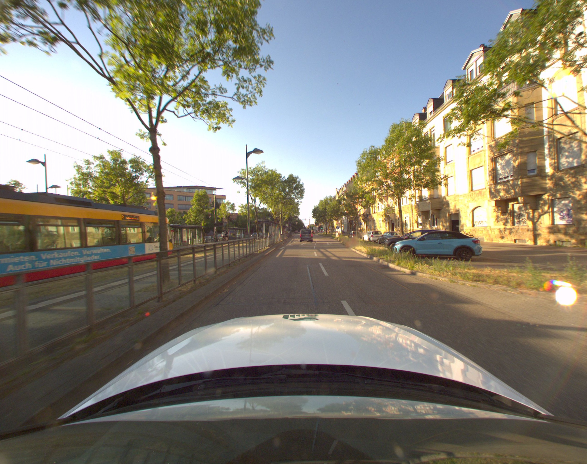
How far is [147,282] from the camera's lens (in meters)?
5.87

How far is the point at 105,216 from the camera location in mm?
10504

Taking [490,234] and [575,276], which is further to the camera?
[490,234]

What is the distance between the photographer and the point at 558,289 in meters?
5.01

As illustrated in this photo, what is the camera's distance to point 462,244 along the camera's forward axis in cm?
1128

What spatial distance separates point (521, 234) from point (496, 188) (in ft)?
12.9

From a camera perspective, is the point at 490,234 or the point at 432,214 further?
the point at 432,214

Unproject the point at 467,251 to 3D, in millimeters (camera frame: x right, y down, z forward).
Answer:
(8685, 1055, 11233)

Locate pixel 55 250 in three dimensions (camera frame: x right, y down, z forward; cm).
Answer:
(-909, 71, 826)

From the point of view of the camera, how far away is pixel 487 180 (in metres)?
19.9

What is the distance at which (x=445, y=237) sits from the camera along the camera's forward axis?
38.8ft

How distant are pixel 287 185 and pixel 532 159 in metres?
23.7

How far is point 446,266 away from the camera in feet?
27.7

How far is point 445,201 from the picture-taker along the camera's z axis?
84.3 feet

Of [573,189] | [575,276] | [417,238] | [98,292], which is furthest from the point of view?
[573,189]

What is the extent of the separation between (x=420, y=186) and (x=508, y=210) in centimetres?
837

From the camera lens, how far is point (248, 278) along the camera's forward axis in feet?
23.1

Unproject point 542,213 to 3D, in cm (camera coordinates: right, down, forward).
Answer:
(1727, -121, 1548)

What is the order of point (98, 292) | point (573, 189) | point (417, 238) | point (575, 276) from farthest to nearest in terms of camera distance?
point (573, 189), point (417, 238), point (575, 276), point (98, 292)

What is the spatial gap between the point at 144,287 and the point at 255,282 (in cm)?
273

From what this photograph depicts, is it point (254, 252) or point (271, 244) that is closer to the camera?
point (254, 252)

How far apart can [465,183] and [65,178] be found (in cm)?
3389

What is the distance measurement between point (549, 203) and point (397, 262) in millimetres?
14741
